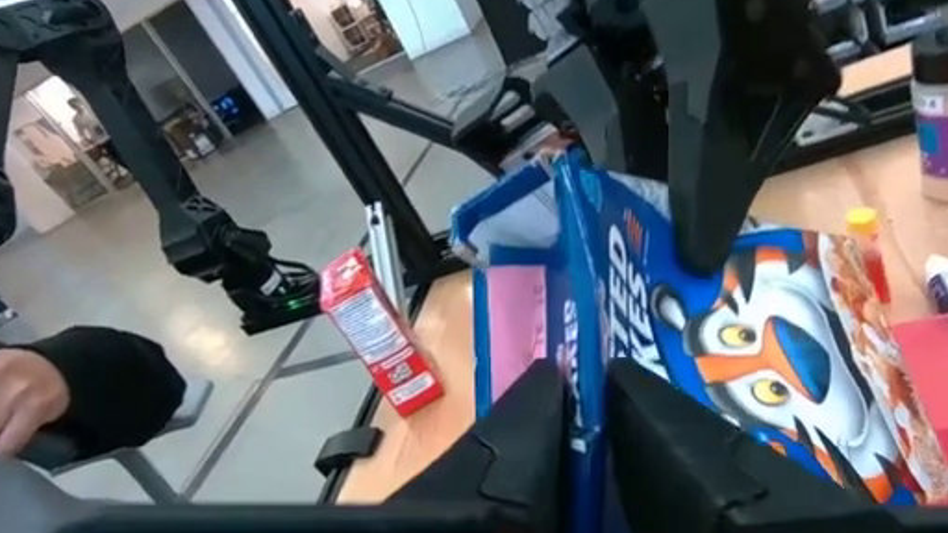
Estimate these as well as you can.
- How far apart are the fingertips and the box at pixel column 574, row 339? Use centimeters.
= 1.7
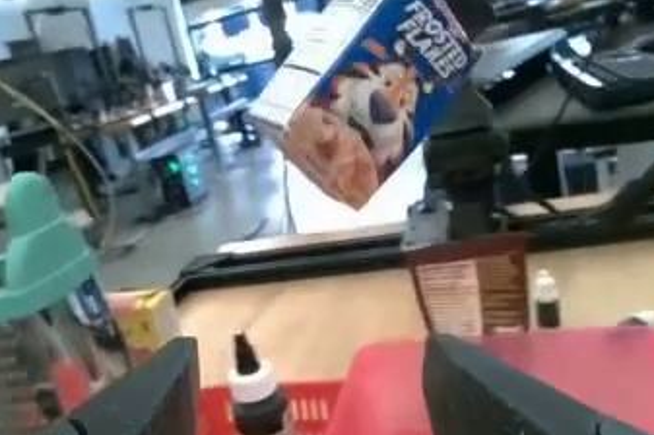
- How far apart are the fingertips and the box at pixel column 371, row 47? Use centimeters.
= 25.0
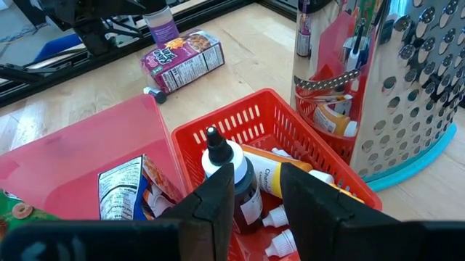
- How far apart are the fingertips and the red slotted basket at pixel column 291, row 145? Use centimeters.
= 12.7
